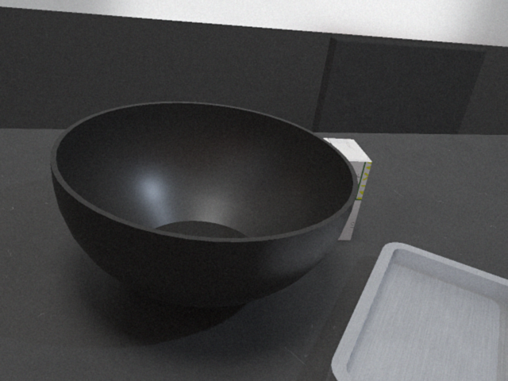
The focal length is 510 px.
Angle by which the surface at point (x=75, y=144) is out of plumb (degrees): 5
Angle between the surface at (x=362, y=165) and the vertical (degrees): 1
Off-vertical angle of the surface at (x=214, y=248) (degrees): 2
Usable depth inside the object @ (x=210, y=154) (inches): 2.4
